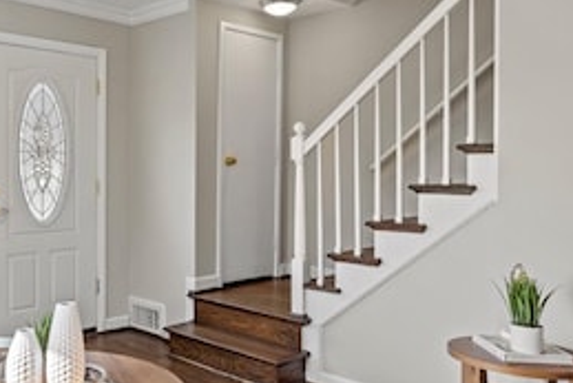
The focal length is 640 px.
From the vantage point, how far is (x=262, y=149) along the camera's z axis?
16.2 ft

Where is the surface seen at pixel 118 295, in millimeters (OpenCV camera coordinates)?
(-1274, 785, 4644)

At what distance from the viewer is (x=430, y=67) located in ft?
14.2

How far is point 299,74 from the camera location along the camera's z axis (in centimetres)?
510

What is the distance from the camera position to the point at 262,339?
3.95m

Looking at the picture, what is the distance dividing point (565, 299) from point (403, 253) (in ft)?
2.36

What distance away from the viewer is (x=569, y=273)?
10.0 ft

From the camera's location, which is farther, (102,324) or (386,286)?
(102,324)

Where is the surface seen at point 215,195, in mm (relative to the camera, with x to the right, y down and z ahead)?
(-526, 30, 4524)

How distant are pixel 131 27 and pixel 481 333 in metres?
3.11

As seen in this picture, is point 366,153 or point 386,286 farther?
point 366,153

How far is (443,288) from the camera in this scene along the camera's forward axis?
3363mm

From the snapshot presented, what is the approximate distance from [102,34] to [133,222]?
141 centimetres

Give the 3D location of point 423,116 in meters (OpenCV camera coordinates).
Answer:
(0.64, -0.38, 3.47)

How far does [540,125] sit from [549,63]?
0.27 meters

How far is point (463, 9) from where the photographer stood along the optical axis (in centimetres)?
431

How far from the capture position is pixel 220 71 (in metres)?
4.53

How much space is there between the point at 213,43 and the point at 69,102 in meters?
1.09

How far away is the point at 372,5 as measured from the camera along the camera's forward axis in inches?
188

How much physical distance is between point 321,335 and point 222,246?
1.15 m

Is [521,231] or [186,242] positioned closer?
[521,231]
